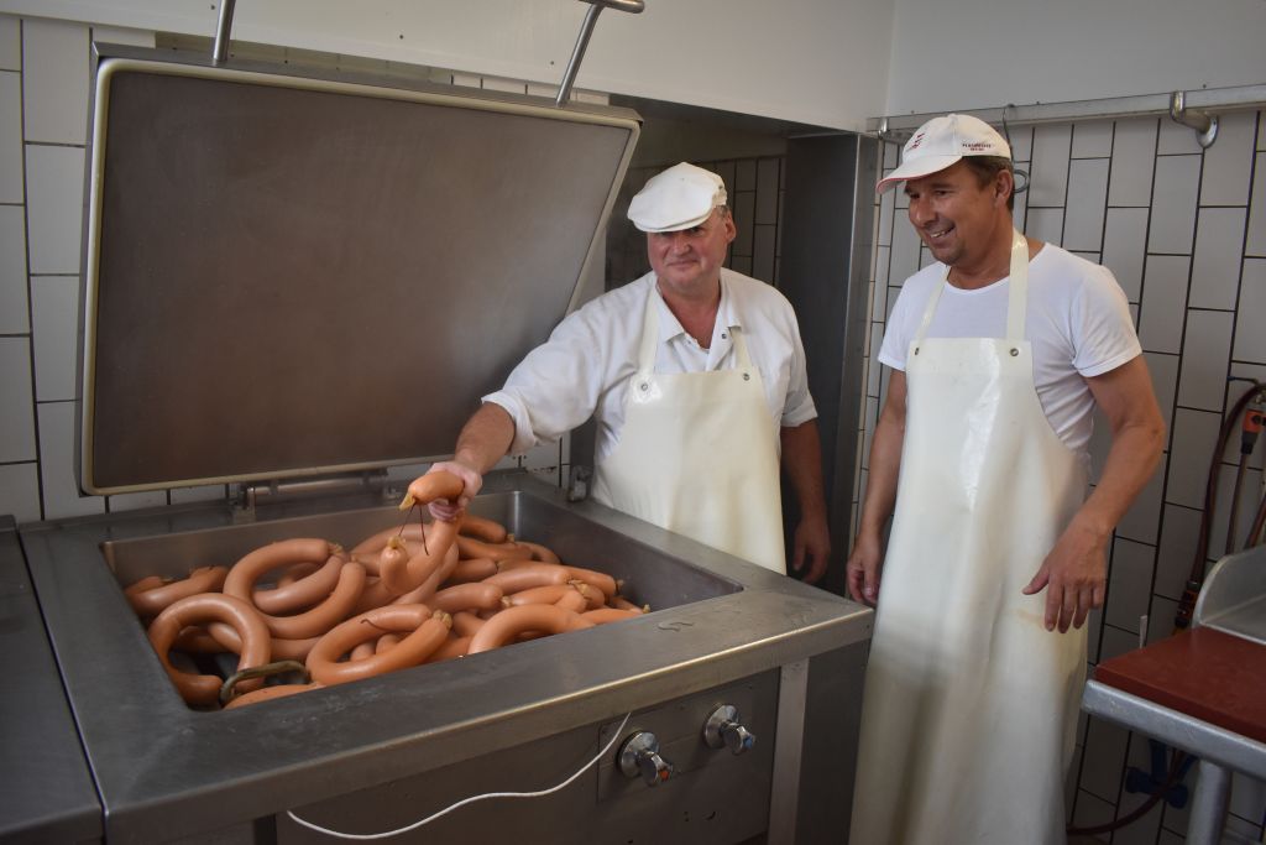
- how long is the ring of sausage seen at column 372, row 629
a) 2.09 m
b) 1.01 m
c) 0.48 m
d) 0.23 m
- d) 0.23 m
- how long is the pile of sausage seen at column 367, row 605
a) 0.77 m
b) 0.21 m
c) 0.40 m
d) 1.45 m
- a) 0.77 m
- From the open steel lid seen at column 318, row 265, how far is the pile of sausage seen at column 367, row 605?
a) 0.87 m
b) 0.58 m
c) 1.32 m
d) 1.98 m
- b) 0.58 m
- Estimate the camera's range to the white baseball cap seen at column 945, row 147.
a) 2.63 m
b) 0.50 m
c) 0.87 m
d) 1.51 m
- a) 2.63 m
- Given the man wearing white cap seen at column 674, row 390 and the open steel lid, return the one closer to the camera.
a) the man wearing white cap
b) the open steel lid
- b) the open steel lid
